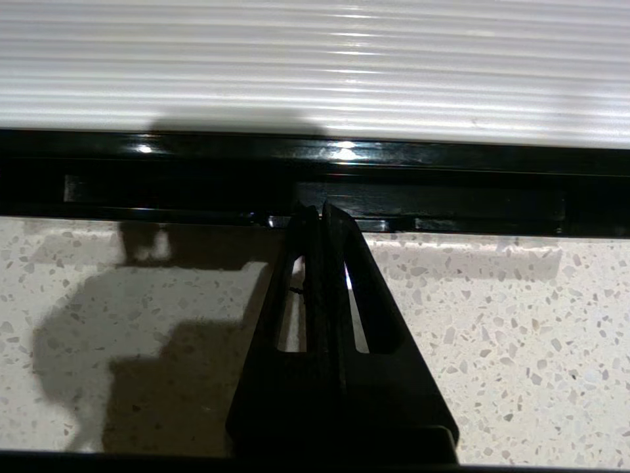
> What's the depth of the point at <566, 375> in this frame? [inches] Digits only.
7.3
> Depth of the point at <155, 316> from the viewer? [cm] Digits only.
17.0
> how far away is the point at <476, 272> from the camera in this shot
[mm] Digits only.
183
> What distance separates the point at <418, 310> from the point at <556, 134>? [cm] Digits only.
8.7
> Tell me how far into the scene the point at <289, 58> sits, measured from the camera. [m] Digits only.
0.111
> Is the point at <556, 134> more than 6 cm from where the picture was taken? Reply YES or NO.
YES
